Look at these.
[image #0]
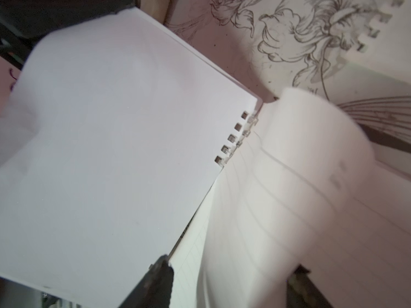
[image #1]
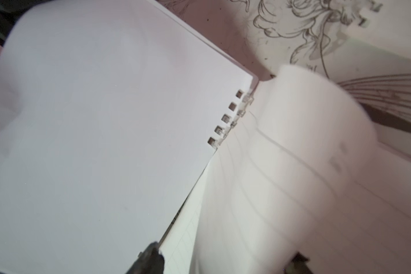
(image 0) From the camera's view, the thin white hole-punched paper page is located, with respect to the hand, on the left.
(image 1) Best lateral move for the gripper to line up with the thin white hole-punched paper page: left.
